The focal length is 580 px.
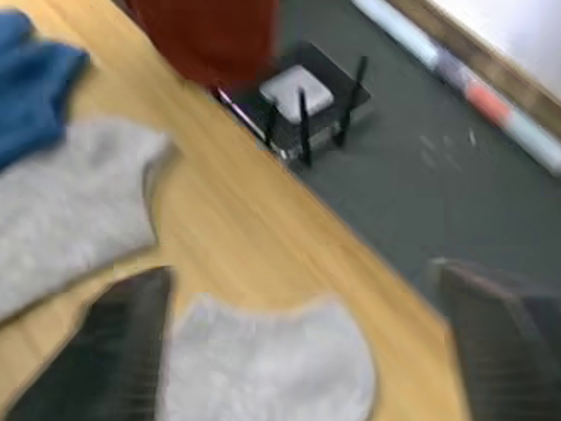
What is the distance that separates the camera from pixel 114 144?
0.322m

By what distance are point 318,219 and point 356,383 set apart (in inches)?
3.48

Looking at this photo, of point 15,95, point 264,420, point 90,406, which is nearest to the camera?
point 90,406

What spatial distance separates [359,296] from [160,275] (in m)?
0.194

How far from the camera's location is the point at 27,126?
0.322 metres

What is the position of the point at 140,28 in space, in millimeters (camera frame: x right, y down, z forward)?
(-93, -120, 382)

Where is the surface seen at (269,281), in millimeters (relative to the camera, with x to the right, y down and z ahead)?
(-6, 35, 286)

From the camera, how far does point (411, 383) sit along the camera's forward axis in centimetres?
26.0

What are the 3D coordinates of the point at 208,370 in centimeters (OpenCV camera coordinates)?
(-3.2, 7.3, 26.1)

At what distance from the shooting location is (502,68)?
47.89 inches

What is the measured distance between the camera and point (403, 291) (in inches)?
11.13

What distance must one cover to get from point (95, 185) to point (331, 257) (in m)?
0.133

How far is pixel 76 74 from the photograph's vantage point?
1.184 ft

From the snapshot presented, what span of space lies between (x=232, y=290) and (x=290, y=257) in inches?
1.32

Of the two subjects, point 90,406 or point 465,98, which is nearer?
point 90,406

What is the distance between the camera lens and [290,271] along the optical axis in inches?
11.37

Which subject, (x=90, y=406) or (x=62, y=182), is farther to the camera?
(x=62, y=182)

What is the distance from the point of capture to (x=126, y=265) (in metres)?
0.291

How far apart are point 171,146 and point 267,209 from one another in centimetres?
6.8

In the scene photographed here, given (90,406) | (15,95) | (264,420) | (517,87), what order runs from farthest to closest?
(517,87), (15,95), (264,420), (90,406)

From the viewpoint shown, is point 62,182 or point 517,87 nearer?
point 62,182

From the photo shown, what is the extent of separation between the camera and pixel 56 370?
0.070 metres

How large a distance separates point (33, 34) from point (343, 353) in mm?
292
